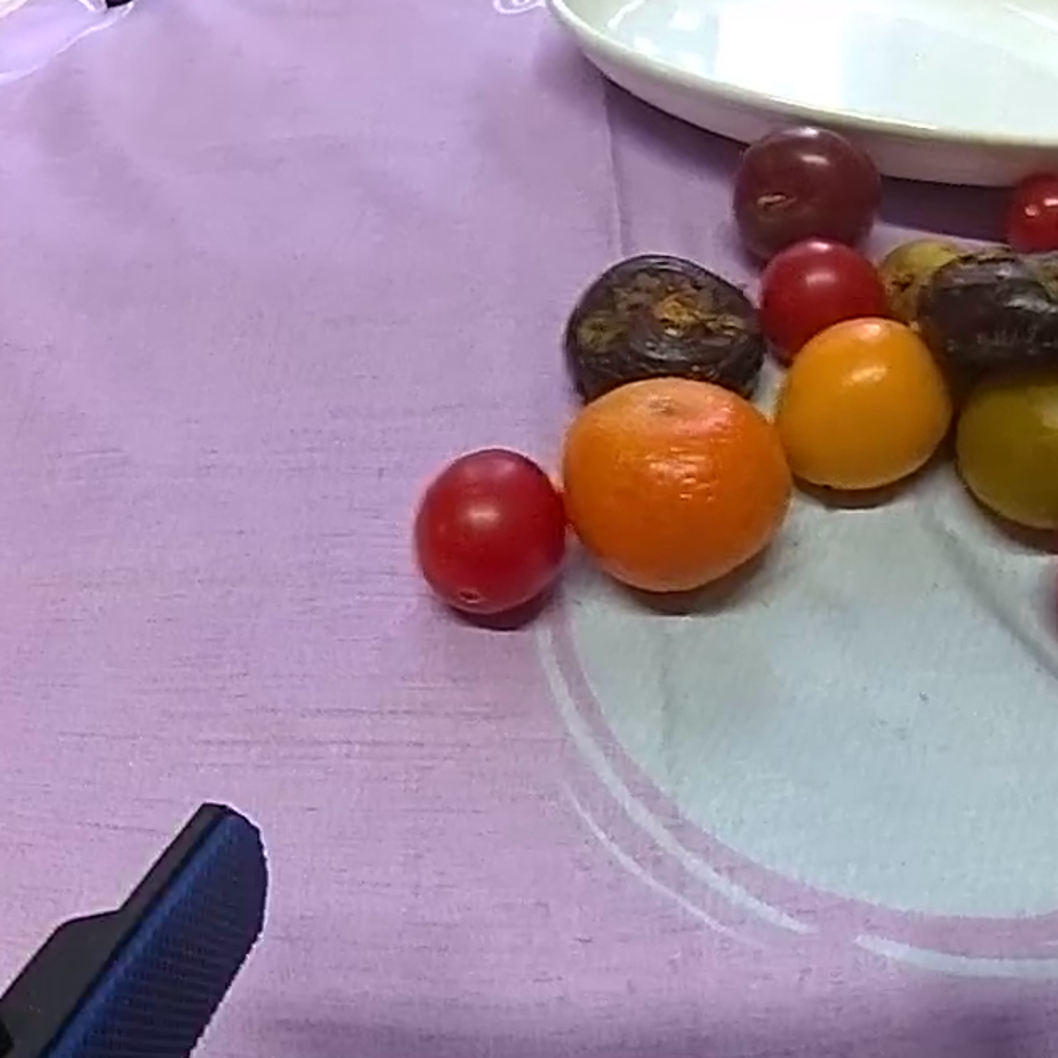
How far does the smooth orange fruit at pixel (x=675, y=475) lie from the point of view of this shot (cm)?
About 17.4 cm.
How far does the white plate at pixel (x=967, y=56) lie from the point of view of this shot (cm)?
About 34.8 cm.
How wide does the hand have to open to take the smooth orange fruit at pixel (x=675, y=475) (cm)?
About 4.1 cm.
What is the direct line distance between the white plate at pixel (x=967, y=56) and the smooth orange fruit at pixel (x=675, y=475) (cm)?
About 27.9 cm.
